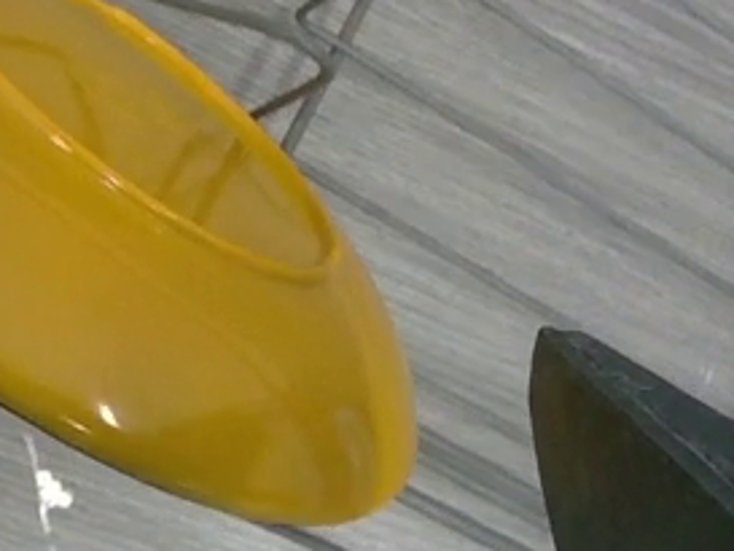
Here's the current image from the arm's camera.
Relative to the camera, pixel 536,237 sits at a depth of 318 mm.
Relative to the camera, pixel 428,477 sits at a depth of 309 mm.
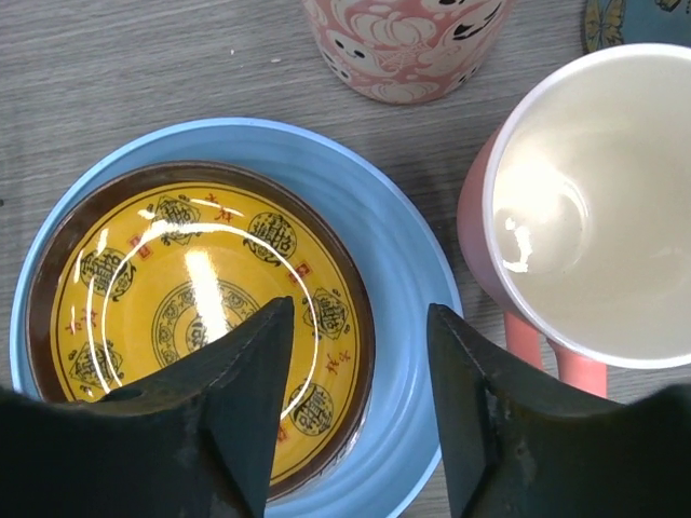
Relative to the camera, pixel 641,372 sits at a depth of 212 mm.
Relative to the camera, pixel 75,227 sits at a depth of 204 mm.
